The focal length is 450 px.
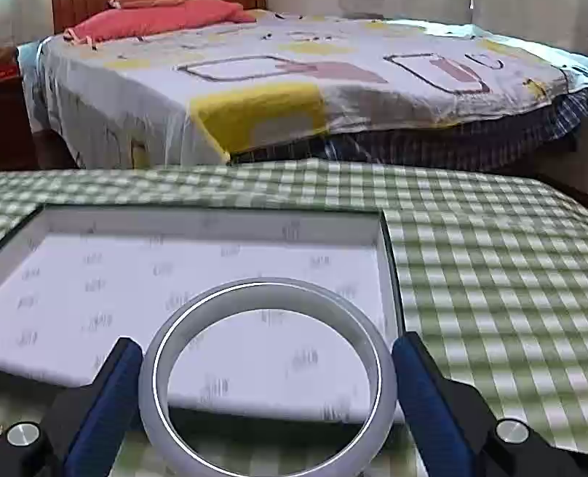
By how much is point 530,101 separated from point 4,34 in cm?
243.0

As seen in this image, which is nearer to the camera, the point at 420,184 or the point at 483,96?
the point at 420,184

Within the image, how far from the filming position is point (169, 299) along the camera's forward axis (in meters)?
0.326

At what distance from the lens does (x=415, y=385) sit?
99 mm

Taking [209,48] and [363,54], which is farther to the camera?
[209,48]

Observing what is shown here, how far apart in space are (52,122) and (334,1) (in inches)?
63.70

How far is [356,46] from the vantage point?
115.1 cm

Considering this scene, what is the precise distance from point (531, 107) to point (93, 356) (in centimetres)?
121.0

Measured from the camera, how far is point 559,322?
0.975ft

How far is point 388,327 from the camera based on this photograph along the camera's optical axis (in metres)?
0.289

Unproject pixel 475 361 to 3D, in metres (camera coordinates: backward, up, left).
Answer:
(-0.272, -0.081, -0.121)

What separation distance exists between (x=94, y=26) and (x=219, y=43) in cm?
110.3

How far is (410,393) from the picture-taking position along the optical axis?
101 mm

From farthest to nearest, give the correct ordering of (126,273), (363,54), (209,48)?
(209,48)
(363,54)
(126,273)

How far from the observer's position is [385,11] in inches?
72.31

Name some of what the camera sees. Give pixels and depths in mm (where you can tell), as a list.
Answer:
- green checked tablecloth [570,315]: 303 mm
- white jade bangle [162,432]

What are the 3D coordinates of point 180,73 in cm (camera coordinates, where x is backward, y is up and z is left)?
(-77.7, 31.0, 21.0)

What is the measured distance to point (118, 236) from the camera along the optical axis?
0.405 metres
